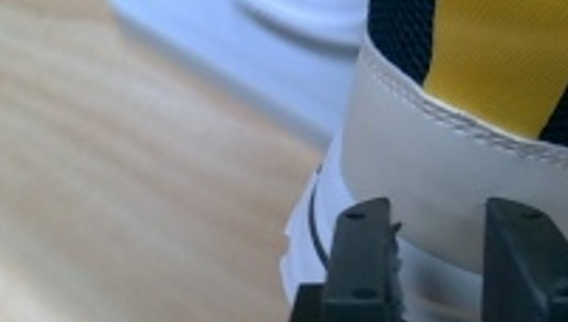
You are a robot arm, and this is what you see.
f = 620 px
Q1. Need the closer of the shoe at (498, 151) and the surface at (464, 275) to the camera. Tell me briefly.
A1. The shoe at (498, 151), I think.

Q2. Between the surface at (524, 244) and the surface at (267, 128), how much farther out is the latter? Tell me briefly.
A2. Looks like 0.129 m.

Q3. Tell me the distance from the viewpoint to the surface at (108, 108). Answer in a sentence.
A3. It's about 0.219 m away.

Q4. If I'm looking through this camera, how far away is the surface at (213, 142)? Answer in a sentence.
A4. It's about 0.208 m away.

Q5. From where this photo was taken, how far away is the surface at (233, 185)? Answer in a sentence.
A5. The surface at (233, 185) sits about 0.198 m away.

Q6. Checking: how far is the surface at (216, 136) from my camera right now? Answer in a sentence.
A6. That's 0.209 m.

